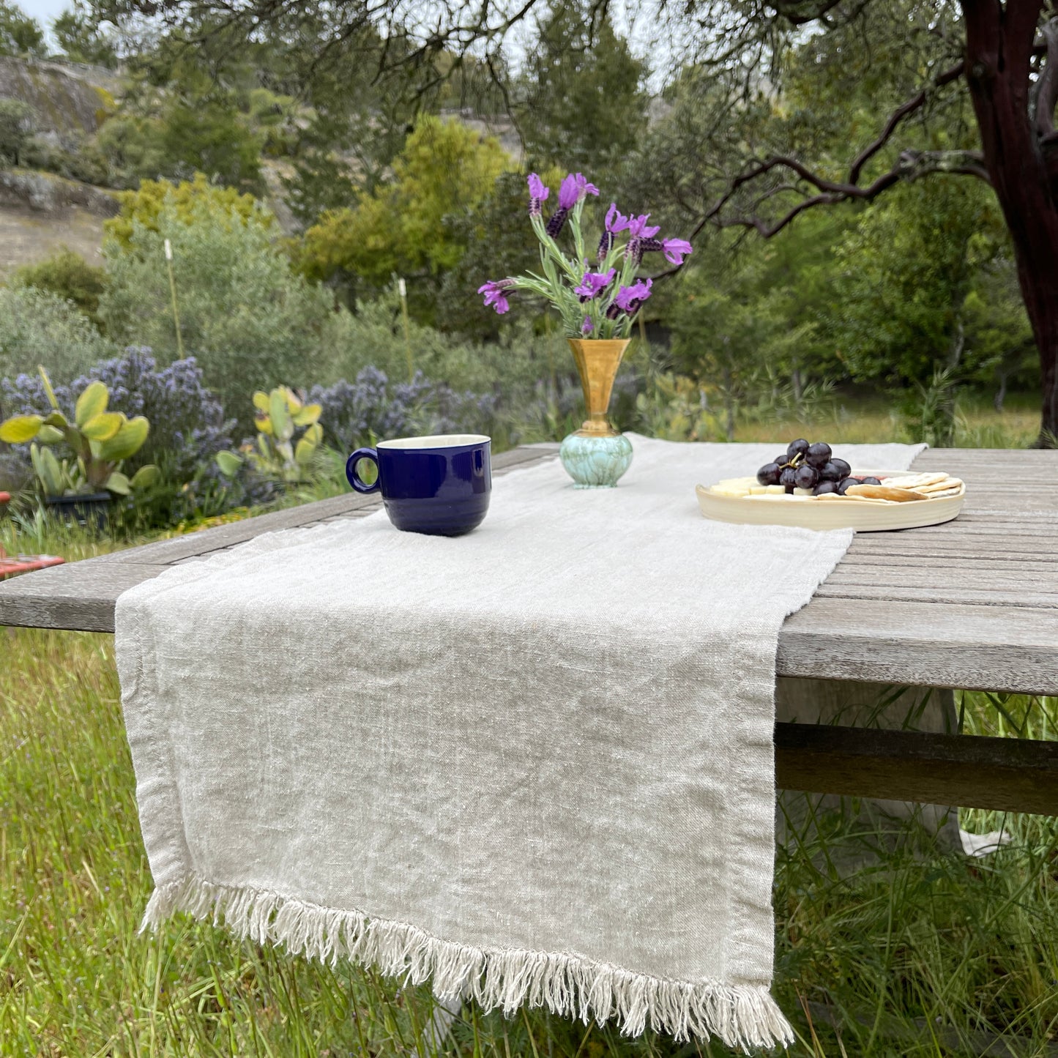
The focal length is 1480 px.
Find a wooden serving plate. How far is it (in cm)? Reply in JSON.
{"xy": [831, 510], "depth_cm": 114.6}
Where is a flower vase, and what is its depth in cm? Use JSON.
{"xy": [596, 430], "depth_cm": 140.8}
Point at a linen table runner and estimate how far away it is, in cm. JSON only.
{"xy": [491, 739], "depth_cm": 93.4}
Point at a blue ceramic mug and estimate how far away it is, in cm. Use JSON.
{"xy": [430, 482], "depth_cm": 113.8}
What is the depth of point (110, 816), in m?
1.63
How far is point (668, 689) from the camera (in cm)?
88.6
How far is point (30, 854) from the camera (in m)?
1.57
